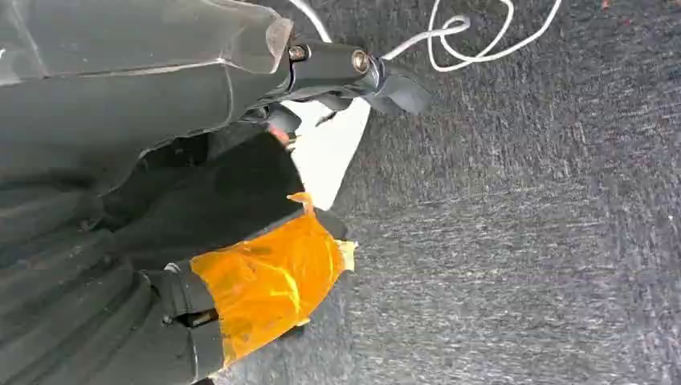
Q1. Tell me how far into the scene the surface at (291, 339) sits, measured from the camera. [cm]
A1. About 85.4 cm from the camera.

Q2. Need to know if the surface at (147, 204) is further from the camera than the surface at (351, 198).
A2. No.

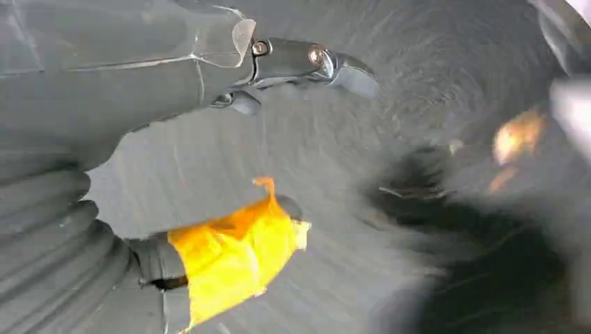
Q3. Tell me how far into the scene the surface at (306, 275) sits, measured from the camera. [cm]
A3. About 80.2 cm from the camera.

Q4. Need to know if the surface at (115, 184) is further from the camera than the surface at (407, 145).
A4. Yes.

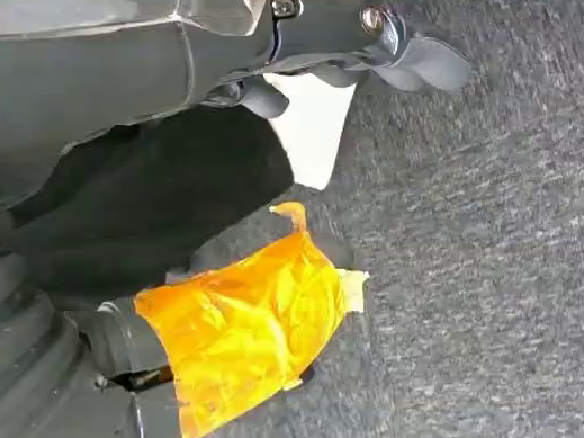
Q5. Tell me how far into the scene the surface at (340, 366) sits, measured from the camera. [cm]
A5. About 77.0 cm from the camera.

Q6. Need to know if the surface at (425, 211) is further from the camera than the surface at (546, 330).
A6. Yes.

